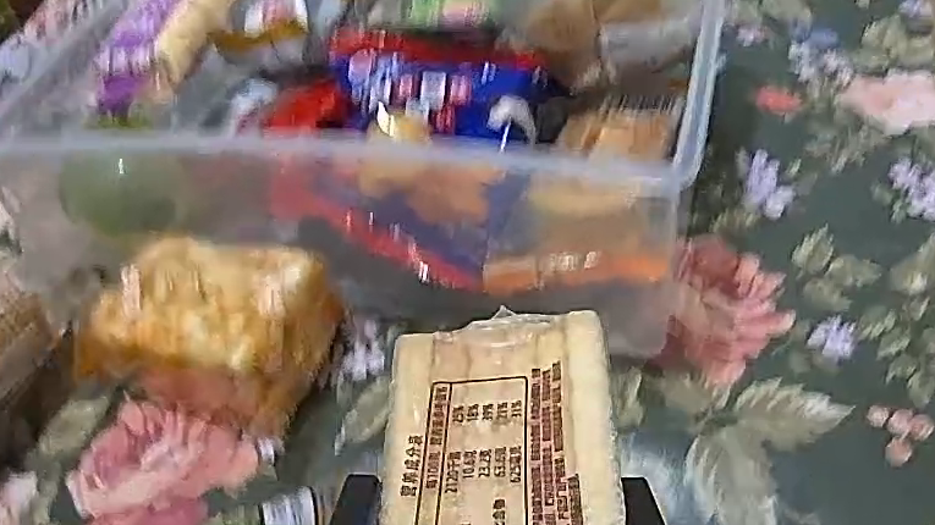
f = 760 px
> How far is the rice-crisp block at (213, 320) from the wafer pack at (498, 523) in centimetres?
It's about 12 cm.
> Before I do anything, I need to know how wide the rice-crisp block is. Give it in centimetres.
About 5 cm.
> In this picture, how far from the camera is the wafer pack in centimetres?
I'd say 11 cm.
